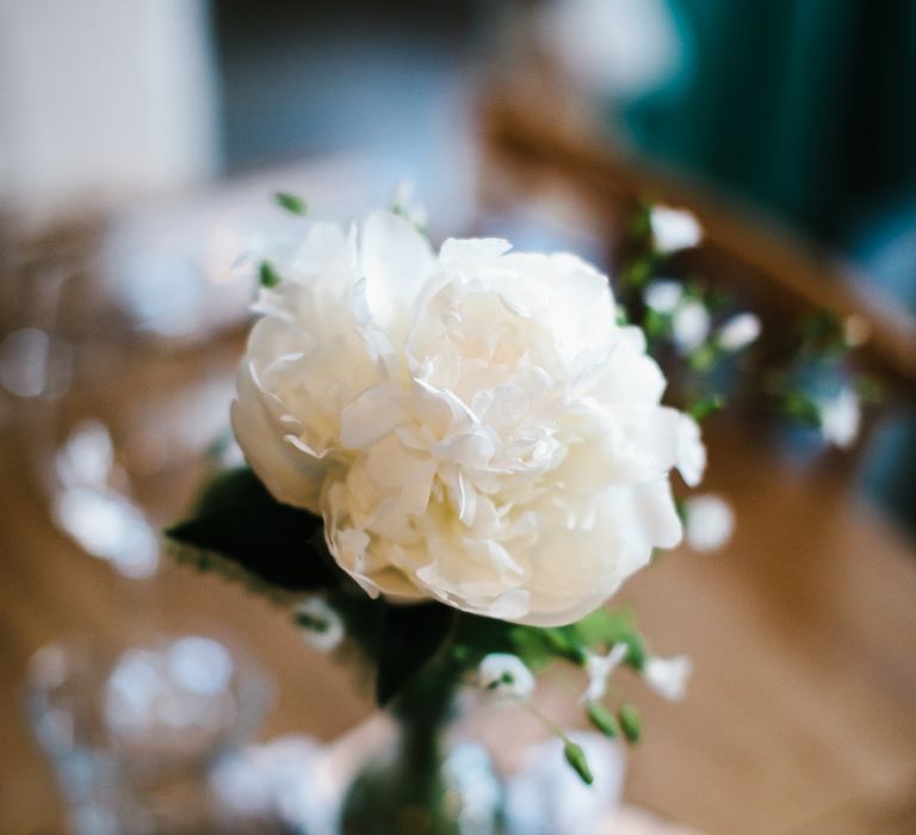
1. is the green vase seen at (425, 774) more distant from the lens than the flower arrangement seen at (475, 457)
Yes.
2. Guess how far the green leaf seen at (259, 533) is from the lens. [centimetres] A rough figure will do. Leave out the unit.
42
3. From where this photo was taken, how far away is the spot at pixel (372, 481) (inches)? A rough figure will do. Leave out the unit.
15
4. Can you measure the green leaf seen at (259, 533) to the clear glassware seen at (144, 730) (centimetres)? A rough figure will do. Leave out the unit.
18
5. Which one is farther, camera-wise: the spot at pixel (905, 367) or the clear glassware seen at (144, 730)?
spot at pixel (905, 367)
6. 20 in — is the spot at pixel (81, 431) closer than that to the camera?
No.
